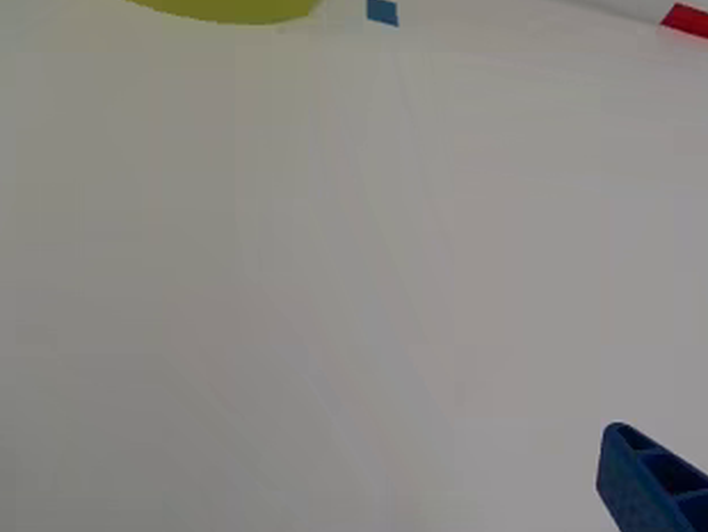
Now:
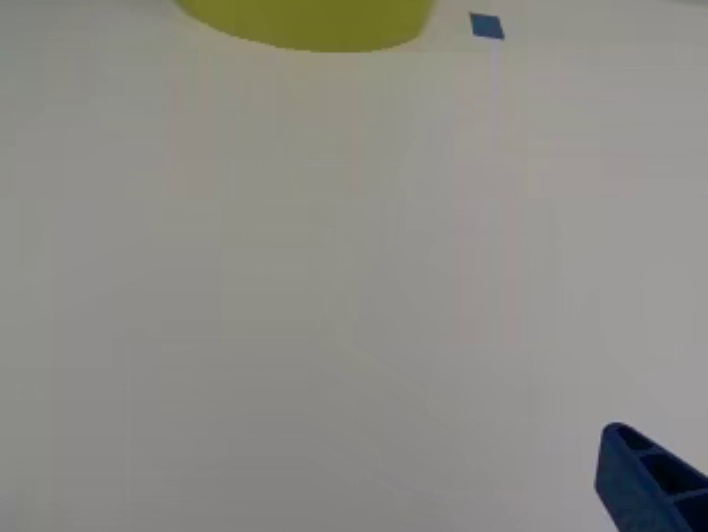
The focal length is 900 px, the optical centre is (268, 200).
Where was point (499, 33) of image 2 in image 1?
[394, 20]
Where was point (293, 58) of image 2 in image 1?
[178, 24]
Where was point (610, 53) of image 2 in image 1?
[505, 50]
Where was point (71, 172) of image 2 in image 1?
out of view
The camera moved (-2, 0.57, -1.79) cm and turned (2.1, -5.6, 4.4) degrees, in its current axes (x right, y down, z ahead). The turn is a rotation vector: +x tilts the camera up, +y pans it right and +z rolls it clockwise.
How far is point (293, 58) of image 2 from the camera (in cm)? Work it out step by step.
Same point in image 1: (178, 24)
Lens distortion: small
Without the rotation = (178, 24) rotated by (-2.1, 5.6, -4.4) degrees = (255, 63)
Disparity in x = 255 - 293 = -38 px
Pixels from centre = 255 - 268 = -13 px
Depth = (focal length * move right - pixels from centre * move ahead) / disparity = (900 * (-2) - (-13) * (-1.79)) / (-38) = (-1800 - 23.27) / (-38) = -1823.27 / (-38) = 48.0 cm
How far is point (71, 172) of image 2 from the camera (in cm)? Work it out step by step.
Same point in image 1: out of view, so can't triangulate
Estimated depth ~ 35.3 cm
